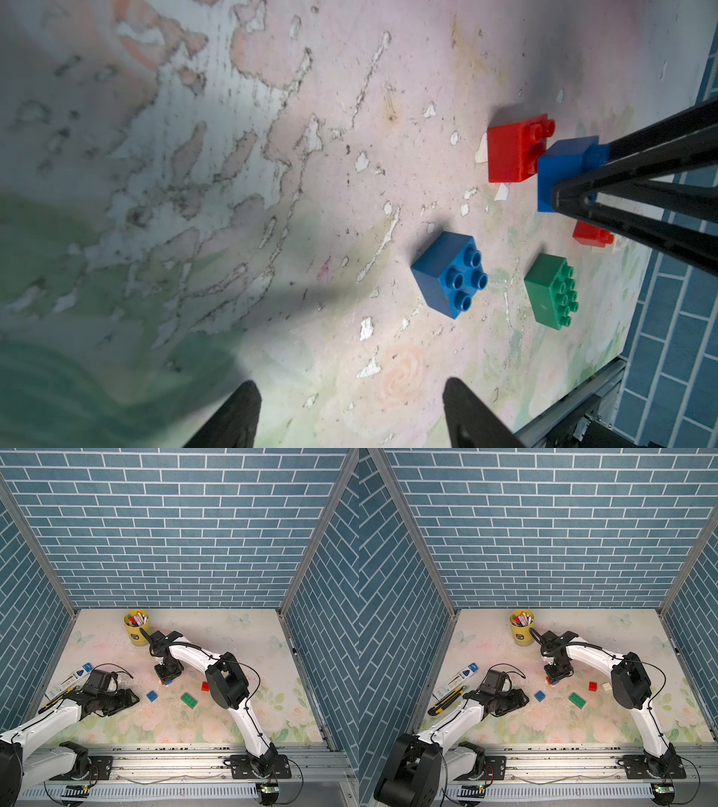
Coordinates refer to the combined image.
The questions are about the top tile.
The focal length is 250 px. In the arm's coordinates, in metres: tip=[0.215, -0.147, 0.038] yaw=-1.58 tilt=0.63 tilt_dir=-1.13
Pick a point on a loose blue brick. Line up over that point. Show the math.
Loose blue brick: pixel (451, 271)
Spot straight below the gripper: (321, 346)
Error right in the image ≈ 0.062 m
Error up in the image ≈ 0.029 m
Image right, in the arm's axes = (cos(yaw), sin(yaw)) = (cos(-1.58), sin(-1.58)) = (-0.009, -1.000)
Image up, in the arm's axes = (-sin(yaw), cos(yaw)) = (1.000, -0.009)
Move = error right * image right + error up * image up = 0.062 * (-0.009, -1.000) + 0.029 * (1.000, -0.009) = (0.028, -0.062) m
Target = tip + move = (0.215, -0.147) + (0.028, -0.062) = (0.243, -0.209) m
Distance to move = sqrt(0.028^2 + (-0.062)^2) = 0.068 m
Lined up to begin with (within 0.02 m)? 0.068 >= 0.02, so no
